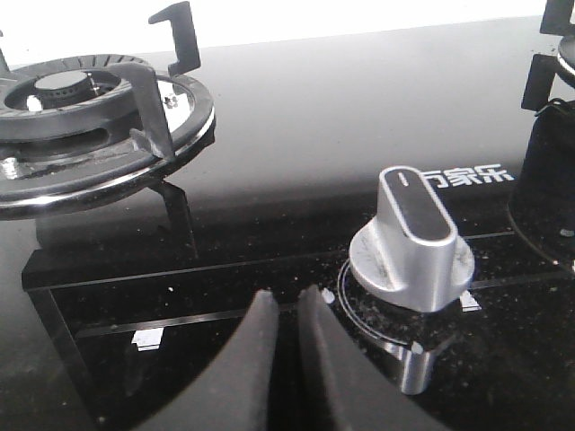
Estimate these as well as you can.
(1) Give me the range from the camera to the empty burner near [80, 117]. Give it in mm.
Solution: 257 millimeters
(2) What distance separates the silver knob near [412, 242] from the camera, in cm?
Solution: 13.2 centimeters
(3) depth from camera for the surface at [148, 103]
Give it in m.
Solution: 0.225 meters
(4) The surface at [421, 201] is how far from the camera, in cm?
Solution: 14.5 centimeters
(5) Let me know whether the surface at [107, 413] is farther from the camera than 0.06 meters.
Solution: yes
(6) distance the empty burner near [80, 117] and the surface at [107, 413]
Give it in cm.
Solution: 17.8 centimeters
